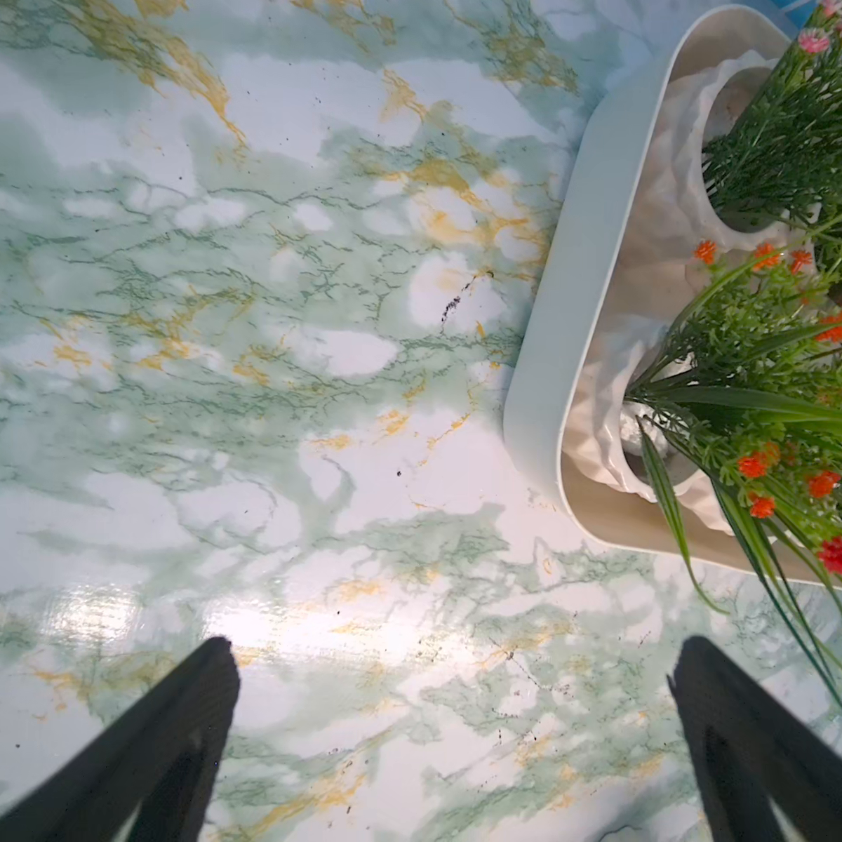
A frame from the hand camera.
* **forward TCP travel left to the white pot at x=707, y=97:** 18.3cm
* **TCP aim correction toward the white pot at x=707, y=97:** right by 11.7cm; up by 10.4cm
